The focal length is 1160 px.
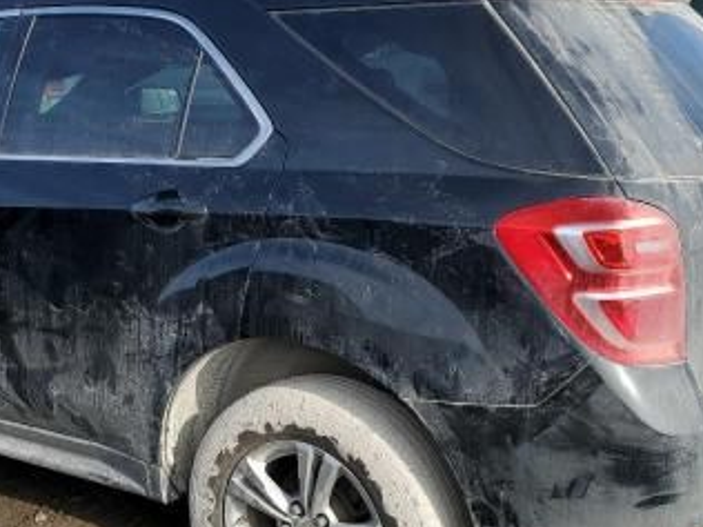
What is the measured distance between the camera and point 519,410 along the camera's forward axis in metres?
2.69

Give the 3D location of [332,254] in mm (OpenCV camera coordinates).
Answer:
(-48, -21, 2879)

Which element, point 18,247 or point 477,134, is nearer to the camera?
point 477,134

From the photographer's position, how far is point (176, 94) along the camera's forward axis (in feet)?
10.7

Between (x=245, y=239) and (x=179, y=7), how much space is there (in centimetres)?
76

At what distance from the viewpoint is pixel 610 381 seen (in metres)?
2.63

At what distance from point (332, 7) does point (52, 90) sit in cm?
99

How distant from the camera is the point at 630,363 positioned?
104 inches

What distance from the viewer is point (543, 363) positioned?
2659mm

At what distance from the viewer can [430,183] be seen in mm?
2807

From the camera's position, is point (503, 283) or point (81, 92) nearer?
point (503, 283)

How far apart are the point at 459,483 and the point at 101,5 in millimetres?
1791

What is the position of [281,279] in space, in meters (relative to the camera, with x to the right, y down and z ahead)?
(-0.18, 0.04, 2.94)

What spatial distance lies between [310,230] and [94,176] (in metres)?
0.78

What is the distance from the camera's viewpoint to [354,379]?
3.00 meters

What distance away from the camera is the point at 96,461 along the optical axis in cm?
344

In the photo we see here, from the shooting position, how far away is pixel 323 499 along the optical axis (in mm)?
3019

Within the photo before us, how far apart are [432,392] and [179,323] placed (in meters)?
0.77

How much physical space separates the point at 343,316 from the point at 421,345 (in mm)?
213

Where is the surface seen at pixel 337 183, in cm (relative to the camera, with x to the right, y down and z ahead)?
(-4, -20, 291)
